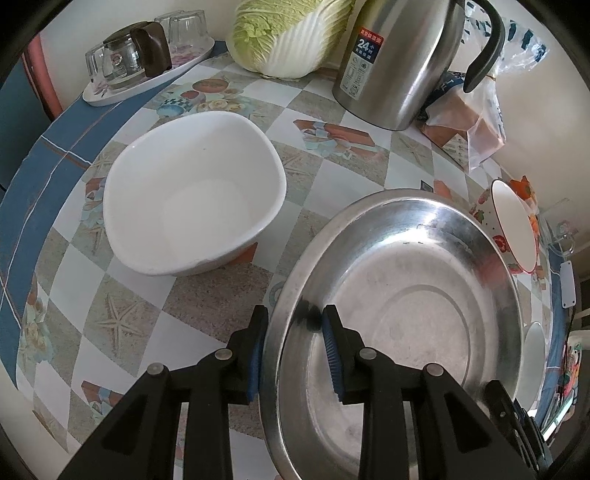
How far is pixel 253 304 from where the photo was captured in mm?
158

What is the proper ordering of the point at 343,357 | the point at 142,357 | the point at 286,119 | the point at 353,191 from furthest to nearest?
the point at 286,119 > the point at 353,191 > the point at 142,357 > the point at 343,357

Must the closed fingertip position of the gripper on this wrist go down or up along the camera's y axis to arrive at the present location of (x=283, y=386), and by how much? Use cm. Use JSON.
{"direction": "down", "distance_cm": 3.6}

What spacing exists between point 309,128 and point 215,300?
0.655ft

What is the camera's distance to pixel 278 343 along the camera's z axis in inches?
3.88

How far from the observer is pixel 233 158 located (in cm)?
15.5

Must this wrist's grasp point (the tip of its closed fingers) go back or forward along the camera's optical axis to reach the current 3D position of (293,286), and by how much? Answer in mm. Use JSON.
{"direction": "back", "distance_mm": 20}

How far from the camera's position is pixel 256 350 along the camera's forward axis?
0.289 feet

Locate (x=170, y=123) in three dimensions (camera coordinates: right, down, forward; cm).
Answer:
(-8.8, -9.2, 12.4)

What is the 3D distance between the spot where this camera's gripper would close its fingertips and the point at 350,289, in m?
0.04

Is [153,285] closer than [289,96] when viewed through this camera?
Yes

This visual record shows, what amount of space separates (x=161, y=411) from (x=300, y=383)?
0.291 ft

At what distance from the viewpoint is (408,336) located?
0.14m

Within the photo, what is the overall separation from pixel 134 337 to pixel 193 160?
5.76 inches

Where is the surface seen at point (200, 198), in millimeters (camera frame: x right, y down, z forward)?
(-79, -46, 175)

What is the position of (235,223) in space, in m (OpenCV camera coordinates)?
(-0.047, -0.024, 0.175)

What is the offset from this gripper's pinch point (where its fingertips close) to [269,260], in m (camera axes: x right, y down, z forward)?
(-0.018, -0.029, 0.040)

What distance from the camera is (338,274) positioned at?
0.14 m

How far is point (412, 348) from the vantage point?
0.14m

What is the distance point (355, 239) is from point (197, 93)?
0.888ft

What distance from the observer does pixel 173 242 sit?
16.1 centimetres

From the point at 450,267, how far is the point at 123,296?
0.28 metres

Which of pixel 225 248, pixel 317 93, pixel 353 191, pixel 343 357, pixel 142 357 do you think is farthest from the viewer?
pixel 317 93

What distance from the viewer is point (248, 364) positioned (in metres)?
0.08

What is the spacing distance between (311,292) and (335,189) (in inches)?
4.53

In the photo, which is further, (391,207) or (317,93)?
(317,93)

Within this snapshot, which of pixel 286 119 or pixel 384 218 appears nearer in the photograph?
pixel 384 218
